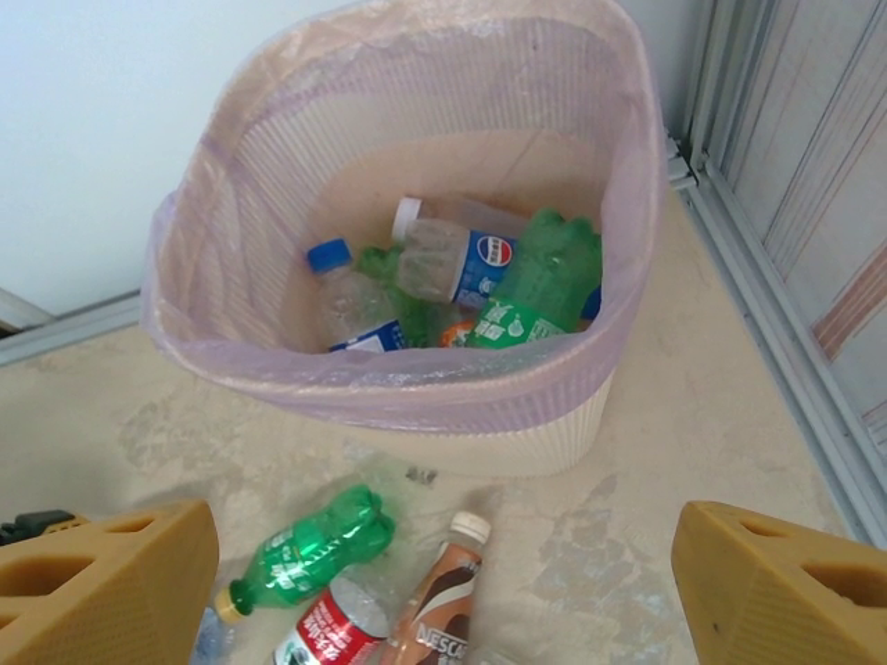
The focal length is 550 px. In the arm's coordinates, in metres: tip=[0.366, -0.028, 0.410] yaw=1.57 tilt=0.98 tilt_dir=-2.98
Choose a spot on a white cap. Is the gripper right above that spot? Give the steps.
White cap: pixel (469, 525)
Going straight down, the gripper lands at: (563, 599)
Offset right in the picture: about -0.069 m
Offset up in the picture: about 0.054 m
Picture right, in the arm's axes = (cos(yaw), sin(yaw)) = (cos(1.57), sin(1.57)) = (0.001, 1.000)
Picture up, in the arm's axes = (-sin(yaw), cos(yaw)) = (-1.000, 0.001)
Move = offset right * picture right + offset up * picture up = -0.069 * (0.001, 1.000) + 0.054 * (-1.000, 0.001) = (-0.054, -0.069) m
New position = tip + move = (0.366, -0.028) + (-0.054, -0.069) = (0.312, -0.097) m
Distance to move = sqrt((-0.054)^2 + (-0.069)^2) = 0.088 m
Lined up (within 0.02 m)? 0.088 >= 0.02, so no
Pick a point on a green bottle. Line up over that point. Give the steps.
Green bottle: pixel (297, 561)
Going straight down, the gripper lands at: (563, 599)
Offset right in the picture: about -0.206 m
Offset up in the picture: about 0.027 m
Picture right, in the arm's axes = (cos(yaw), sin(yaw)) = (cos(1.57), sin(1.57)) = (0.001, 1.000)
Picture up, in the arm's axes = (-sin(yaw), cos(yaw)) = (-1.000, 0.001)
Move = offset right * picture right + offset up * picture up = -0.206 * (0.001, 1.000) + 0.027 * (-1.000, 0.001) = (-0.027, -0.206) m
New position = tip + move = (0.366, -0.028) + (-0.027, -0.206) = (0.339, -0.234) m
Distance to move = sqrt((-0.027)^2 + (-0.206)^2) = 0.208 m
Lined up to begin with (within 0.02 m)? 0.208 >= 0.02, so no
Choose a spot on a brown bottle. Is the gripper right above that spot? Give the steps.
Brown bottle: pixel (430, 636)
Going straight down, the gripper lands at: (563, 599)
Offset right in the picture: about -0.095 m
Offset up in the picture: about -0.026 m
Picture right, in the arm's axes = (cos(yaw), sin(yaw)) = (cos(1.57), sin(1.57)) = (0.001, 1.000)
Picture up, in the arm's axes = (-sin(yaw), cos(yaw)) = (-1.000, 0.001)
Move = offset right * picture right + offset up * picture up = -0.095 * (0.001, 1.000) + (-0.026) * (-1.000, 0.001) = (0.026, -0.095) m
New position = tip + move = (0.366, -0.028) + (0.026, -0.095) = (0.392, -0.123) m
Distance to move = sqrt(0.026^2 + (-0.095)^2) = 0.098 m
Lined up (within 0.02 m)? 0.098 >= 0.02, so no
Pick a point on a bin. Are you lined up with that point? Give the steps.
Bin: pixel (519, 107)
Going straight down, the gripper lands at: (563, 599)
Offset right in the picture: about 0.012 m (measured in the arm's xy plane; from this camera angle, the point appears left of the landing spot)
Offset up in the picture: about 0.296 m
Picture right, in the arm's axes = (cos(yaw), sin(yaw)) = (cos(1.57), sin(1.57)) = (0.001, 1.000)
Picture up, in the arm's axes = (-sin(yaw), cos(yaw)) = (-1.000, 0.001)
Move = offset right * picture right + offset up * picture up = 0.012 * (0.001, 1.000) + 0.296 * (-1.000, 0.001) = (-0.296, 0.012) m
New position = tip + move = (0.366, -0.028) + (-0.296, 0.012) = (0.070, -0.016) m
Distance to move = sqrt((-0.296)^2 + 0.012^2) = 0.296 m
Lined up (within 0.02 m)? 0.296 >= 0.02, so no
